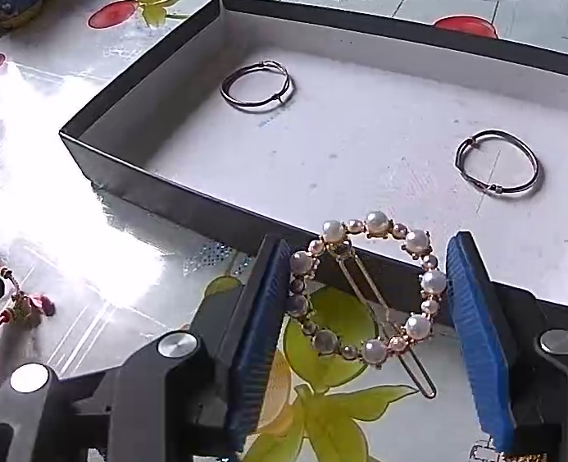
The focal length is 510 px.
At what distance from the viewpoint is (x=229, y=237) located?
24.6 cm

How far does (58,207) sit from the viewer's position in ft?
0.960

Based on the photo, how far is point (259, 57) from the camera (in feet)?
1.157

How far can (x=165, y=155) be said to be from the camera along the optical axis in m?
0.303

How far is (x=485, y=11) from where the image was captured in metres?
0.357

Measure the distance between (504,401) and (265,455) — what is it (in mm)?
143

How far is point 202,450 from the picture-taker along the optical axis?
72mm

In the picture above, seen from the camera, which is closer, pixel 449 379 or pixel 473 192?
pixel 449 379

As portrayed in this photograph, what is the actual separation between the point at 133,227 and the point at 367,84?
0.567 ft

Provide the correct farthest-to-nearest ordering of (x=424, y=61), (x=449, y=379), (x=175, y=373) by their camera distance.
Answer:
(x=424, y=61), (x=449, y=379), (x=175, y=373)

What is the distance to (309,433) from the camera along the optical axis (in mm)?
193

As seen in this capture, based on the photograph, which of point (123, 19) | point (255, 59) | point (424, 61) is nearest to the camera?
point (424, 61)

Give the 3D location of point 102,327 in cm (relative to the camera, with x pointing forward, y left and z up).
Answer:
(23.8, 9.1, -5.0)

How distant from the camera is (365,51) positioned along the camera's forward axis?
319mm

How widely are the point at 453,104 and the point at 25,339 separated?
0.282 meters

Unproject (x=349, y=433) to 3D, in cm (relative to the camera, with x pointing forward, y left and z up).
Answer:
(19.1, -2.3, -8.2)

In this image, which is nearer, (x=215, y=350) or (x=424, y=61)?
(x=215, y=350)

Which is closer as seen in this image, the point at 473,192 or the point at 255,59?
the point at 473,192

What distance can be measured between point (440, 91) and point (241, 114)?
0.128 meters

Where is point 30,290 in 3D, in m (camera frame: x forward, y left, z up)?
(0.257, 0.141, -0.039)

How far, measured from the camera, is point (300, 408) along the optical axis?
201 millimetres

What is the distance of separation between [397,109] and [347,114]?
31 mm

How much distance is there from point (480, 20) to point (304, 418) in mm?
322
